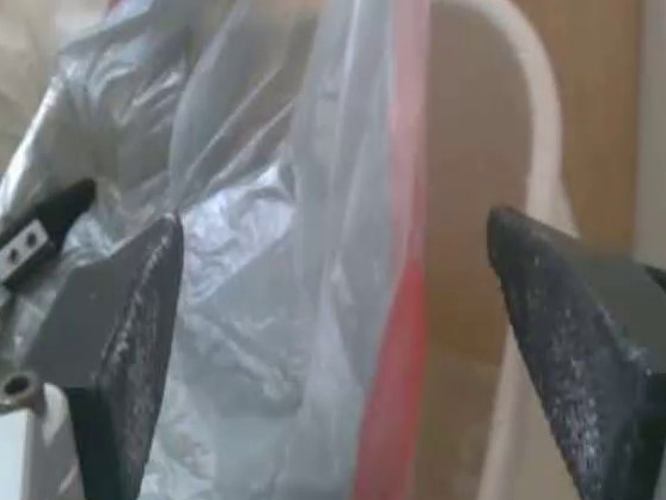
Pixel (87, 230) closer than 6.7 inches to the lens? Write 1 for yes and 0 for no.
0
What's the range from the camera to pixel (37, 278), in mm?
about 232 millimetres
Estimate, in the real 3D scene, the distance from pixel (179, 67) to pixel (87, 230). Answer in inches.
about 2.8 inches
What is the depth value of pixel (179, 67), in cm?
about 20.6 centimetres
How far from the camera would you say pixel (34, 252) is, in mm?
about 226 millimetres
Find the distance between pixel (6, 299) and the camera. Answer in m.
about 0.221 metres
